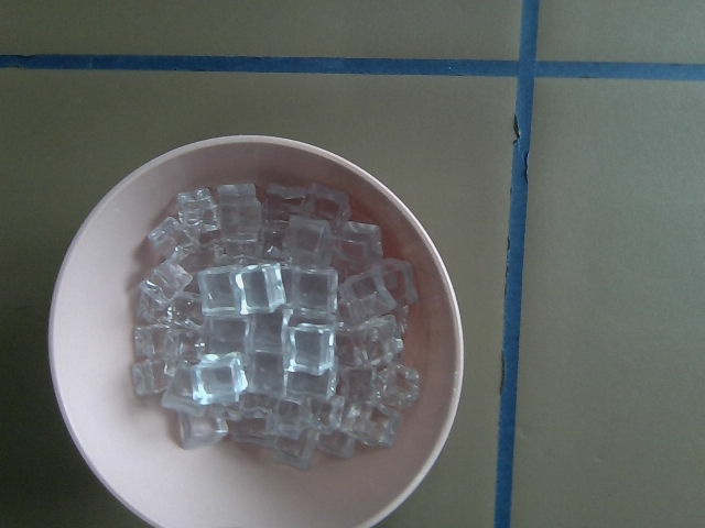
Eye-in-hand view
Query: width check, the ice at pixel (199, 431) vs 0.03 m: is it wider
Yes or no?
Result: no
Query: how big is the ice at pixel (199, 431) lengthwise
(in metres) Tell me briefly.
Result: It measures roughly 0.027 m.
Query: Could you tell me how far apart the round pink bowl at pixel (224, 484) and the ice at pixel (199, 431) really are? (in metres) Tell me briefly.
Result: Around 0.033 m.
